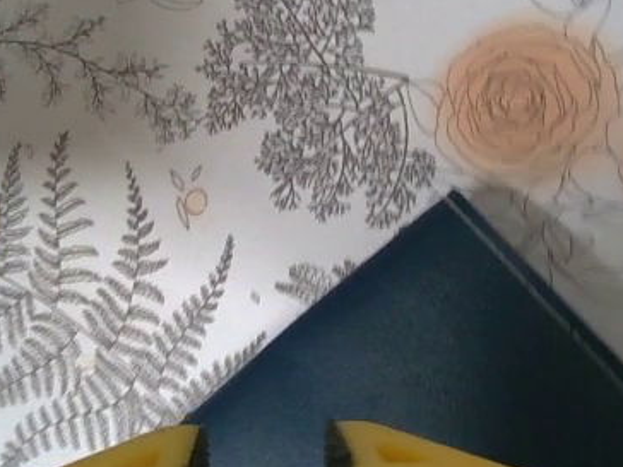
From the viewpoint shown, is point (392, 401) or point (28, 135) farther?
point (28, 135)

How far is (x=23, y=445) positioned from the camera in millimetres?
198

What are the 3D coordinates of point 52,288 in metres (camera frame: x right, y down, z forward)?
(-0.081, 0.017, 0.204)

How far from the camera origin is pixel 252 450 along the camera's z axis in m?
0.159

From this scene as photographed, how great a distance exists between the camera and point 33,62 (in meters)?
0.222

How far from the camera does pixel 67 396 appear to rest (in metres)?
0.196

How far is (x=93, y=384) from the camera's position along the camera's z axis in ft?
0.634

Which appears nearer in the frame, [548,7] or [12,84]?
[548,7]

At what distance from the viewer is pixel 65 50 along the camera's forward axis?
0.715ft

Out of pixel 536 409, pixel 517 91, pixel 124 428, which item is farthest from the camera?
pixel 124 428

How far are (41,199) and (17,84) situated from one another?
45 millimetres

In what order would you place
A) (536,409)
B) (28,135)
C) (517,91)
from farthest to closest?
(28,135) → (517,91) → (536,409)

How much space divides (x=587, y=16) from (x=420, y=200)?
60mm

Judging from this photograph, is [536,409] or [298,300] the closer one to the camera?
[536,409]

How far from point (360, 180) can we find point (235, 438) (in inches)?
2.82

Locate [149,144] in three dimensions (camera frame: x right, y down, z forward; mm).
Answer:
(-49, -27, 200)

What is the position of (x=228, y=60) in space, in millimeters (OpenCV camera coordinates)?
(-25, -51, 196)

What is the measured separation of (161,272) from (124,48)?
0.247 ft

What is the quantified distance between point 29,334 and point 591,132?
0.553ft

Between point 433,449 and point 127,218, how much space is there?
13.9 cm

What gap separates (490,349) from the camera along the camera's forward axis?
145 mm

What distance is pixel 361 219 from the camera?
0.572ft

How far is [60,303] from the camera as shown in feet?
0.662
